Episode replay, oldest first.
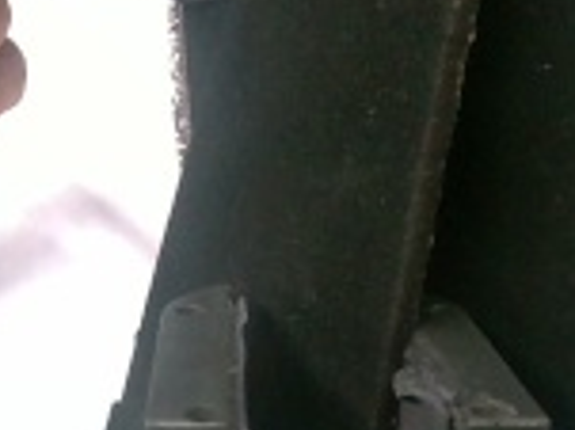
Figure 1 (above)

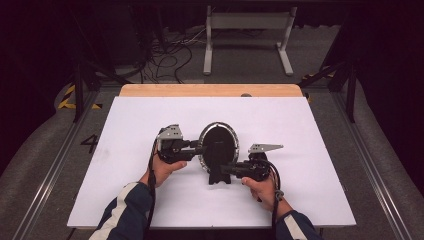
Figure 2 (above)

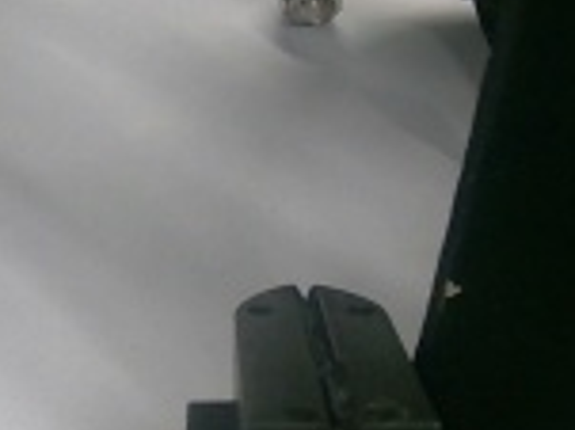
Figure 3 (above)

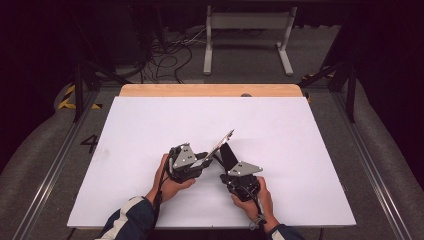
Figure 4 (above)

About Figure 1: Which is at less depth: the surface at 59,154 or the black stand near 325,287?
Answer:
the black stand near 325,287
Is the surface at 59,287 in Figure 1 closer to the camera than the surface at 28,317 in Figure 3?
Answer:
no
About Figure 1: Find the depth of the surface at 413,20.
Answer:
84 millimetres
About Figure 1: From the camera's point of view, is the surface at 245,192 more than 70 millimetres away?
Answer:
yes
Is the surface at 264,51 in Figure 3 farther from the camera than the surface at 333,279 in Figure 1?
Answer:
yes
